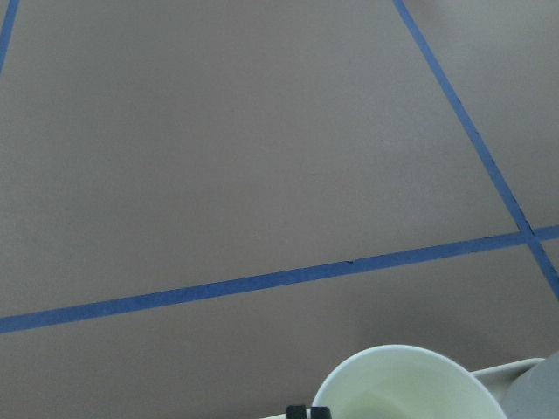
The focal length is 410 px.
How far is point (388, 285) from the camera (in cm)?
27.1
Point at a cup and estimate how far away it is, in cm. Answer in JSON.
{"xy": [390, 381], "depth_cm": 20.4}
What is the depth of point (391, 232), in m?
0.292
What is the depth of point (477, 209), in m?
0.303
